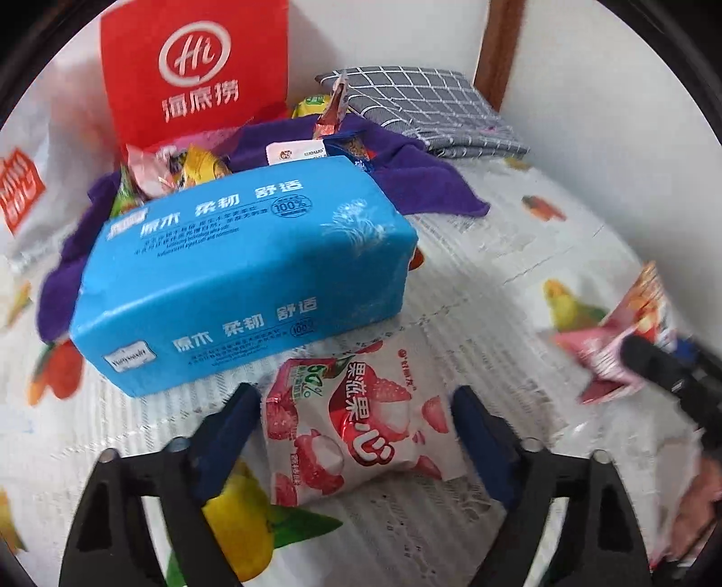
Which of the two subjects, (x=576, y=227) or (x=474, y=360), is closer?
(x=474, y=360)

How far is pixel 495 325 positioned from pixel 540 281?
7.4cm

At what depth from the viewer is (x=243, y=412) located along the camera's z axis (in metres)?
0.092

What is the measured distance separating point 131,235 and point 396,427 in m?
0.146

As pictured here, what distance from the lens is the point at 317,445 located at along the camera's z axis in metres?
0.093

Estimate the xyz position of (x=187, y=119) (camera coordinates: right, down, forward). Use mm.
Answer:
(-200, -231, 224)

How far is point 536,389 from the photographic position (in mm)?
125

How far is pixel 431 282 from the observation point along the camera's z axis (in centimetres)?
17.0

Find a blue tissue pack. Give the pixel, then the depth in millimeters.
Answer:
(244,271), 90 millimeters

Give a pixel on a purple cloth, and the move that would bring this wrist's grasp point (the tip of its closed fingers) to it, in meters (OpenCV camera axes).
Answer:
[406,181], offset (0.039, -0.134, 0.059)

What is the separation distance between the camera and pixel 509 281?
0.578 feet

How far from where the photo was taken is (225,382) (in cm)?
12.0

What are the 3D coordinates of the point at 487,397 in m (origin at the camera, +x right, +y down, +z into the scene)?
(0.066, 0.042, 0.124)

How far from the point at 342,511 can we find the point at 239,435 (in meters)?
0.051

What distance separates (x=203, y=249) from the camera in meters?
0.092

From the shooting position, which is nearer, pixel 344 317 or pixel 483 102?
pixel 344 317

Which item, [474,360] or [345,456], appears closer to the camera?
[345,456]

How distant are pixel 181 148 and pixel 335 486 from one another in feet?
0.848

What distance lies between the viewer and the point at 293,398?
0.106 m
